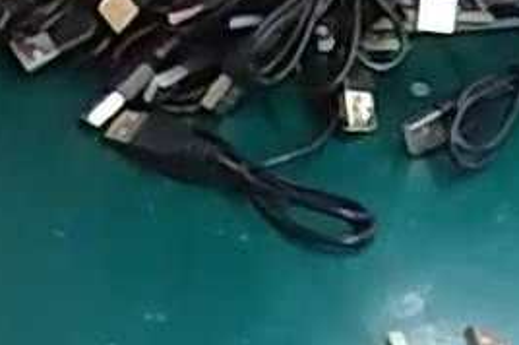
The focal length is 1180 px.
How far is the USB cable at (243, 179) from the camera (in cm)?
36.2
